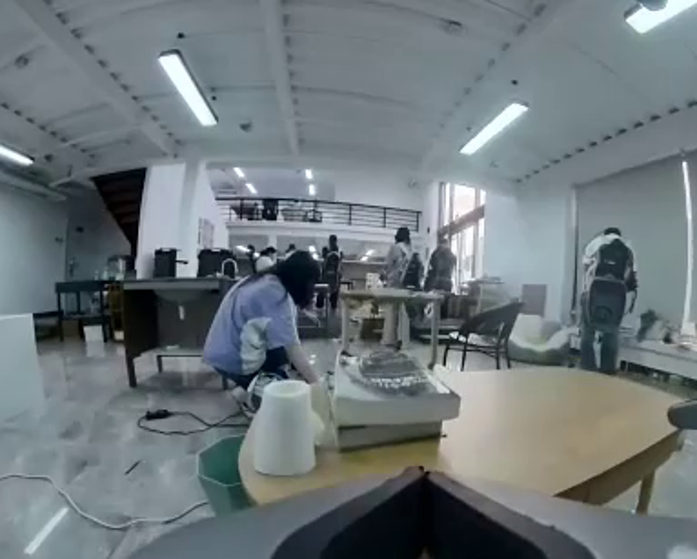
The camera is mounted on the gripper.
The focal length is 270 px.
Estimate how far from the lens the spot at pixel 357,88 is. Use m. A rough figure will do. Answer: I'd say 2.93 meters.
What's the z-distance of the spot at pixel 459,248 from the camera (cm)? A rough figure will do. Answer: It's about 602 centimeters away.
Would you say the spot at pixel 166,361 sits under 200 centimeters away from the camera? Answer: nope
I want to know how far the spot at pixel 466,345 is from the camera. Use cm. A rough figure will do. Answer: Roughly 167 centimeters from the viewpoint.
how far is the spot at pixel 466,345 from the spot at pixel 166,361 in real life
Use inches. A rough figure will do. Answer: Estimated: 111 inches.
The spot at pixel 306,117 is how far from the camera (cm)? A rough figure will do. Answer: 357 centimeters, roughly.
